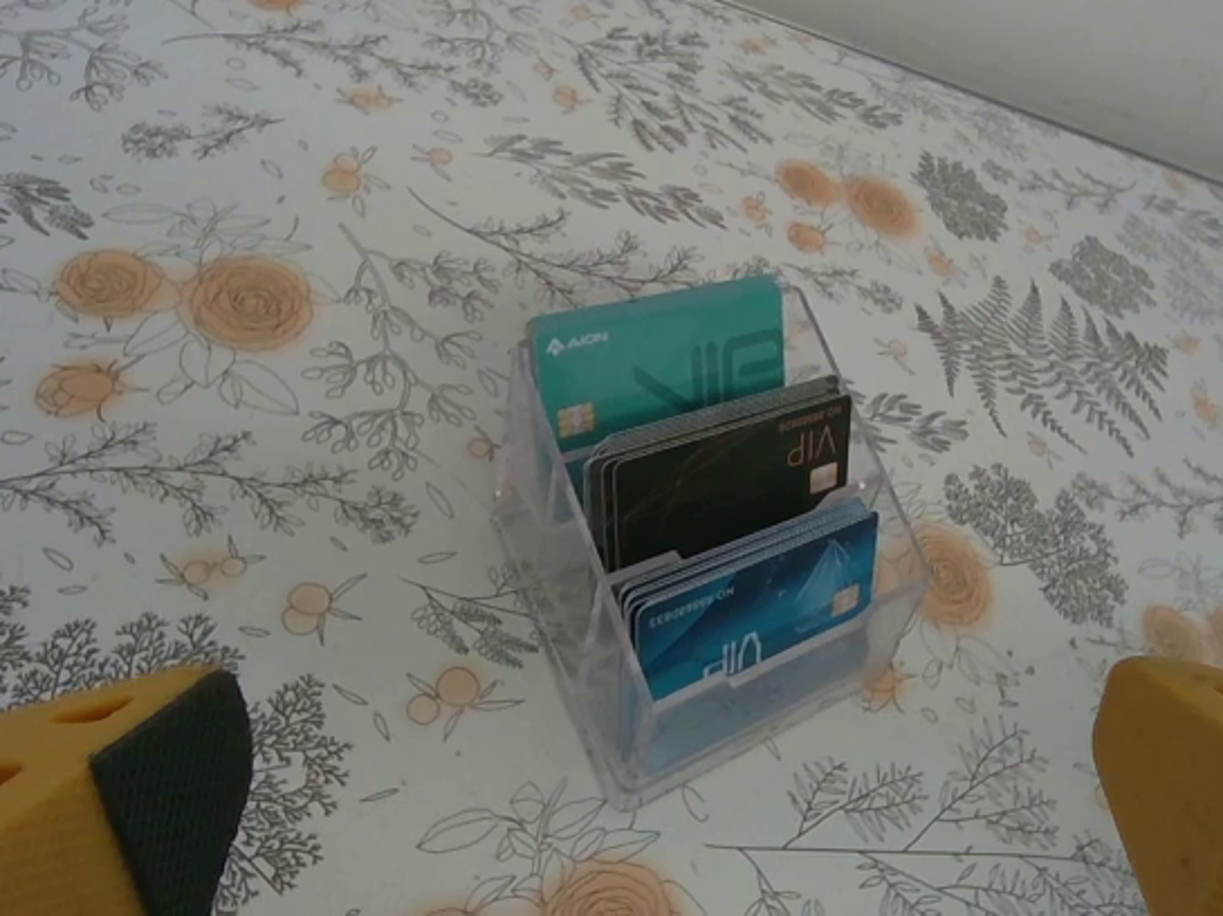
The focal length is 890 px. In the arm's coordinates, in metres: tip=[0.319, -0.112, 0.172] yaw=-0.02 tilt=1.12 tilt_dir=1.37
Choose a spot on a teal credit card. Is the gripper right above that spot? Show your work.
Teal credit card: at (656, 355)
Spot straight below the gripper: (438, 897)
Error right in the picture ~ 0.034 m
Error up in the picture ~ 0.131 m
Picture right, in the arm's axes = (cos(yaw), sin(yaw)) = (cos(-0.02), sin(-0.02)) = (1.000, -0.020)
Picture up, in the arm's axes = (-sin(yaw), cos(yaw)) = (0.020, 1.000)
Move = error right * picture right + error up * picture up = 0.034 * (1.000, -0.020) + 0.131 * (0.020, 1.000) = (0.037, 0.130) m
Target = tip + move = (0.319, -0.112) + (0.037, 0.130) = (0.356, 0.018) m
Length of the move = sqrt(0.037**2 + 0.130**2) = 0.135 m
Lined up (within 0.02 m)? 0.135 >= 0.02, so no
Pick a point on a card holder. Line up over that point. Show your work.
Card holder: at (647, 746)
Spot straight below the gripper: (438, 897)
Error right in the picture ~ 0.044 m
Error up in the picture ~ 0.033 m
Picture right, in the arm's axes = (cos(yaw), sin(yaw)) = (cos(-0.02), sin(-0.02)) = (1.000, -0.020)
Picture up, in the arm's axes = (-sin(yaw), cos(yaw)) = (0.020, 1.000)
Move = error right * picture right + error up * picture up = 0.044 * (1.000, -0.020) + 0.033 * (0.020, 1.000) = (0.045, 0.032) m
Target = tip + move = (0.319, -0.112) + (0.045, 0.032) = (0.364, -0.080) m
Length of the move = sqrt(0.045**2 + 0.032**2) = 0.055 m
Lined up to begin with (within 0.02 m)? 0.055 >= 0.02, so no
